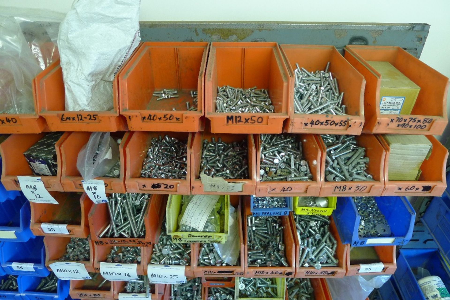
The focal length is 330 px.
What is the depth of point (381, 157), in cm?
54.6
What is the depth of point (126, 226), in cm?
66.1
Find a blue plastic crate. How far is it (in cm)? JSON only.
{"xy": [391, 212], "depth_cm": 65.9}
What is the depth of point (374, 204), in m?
0.700
